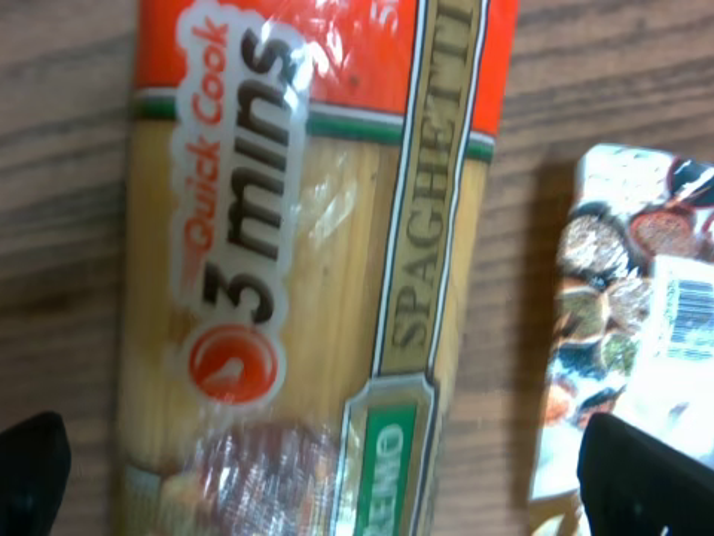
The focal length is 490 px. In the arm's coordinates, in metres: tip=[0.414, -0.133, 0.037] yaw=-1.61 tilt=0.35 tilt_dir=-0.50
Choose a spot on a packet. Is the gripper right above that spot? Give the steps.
Packet: at (317, 104)
Where the gripper would land: (307, 423)
Gap right in the image ≈ 0.000 m
Gap up in the image ≈ 0.064 m
Image right, in the arm's axes = (cos(yaw), sin(yaw)) = (cos(-1.61), sin(-1.61)) = (-0.039, -0.999)
Image up, in the arm's axes = (-sin(yaw), cos(yaw)) = (0.999, -0.039)
Move = gap right × image right + gap up × image up = 0.000 × (-0.039, -0.999) + 0.064 × (0.999, -0.039) = (0.064, -0.002) m
Target = tip + move = (0.414, -0.133) + (0.064, -0.002) = (0.478, -0.135) m
Length of the move = √(0.064² + (-0.002)²) = 0.064 m
Lined up (within 0.02 m)? 0.064 ≥ 0.02, so no
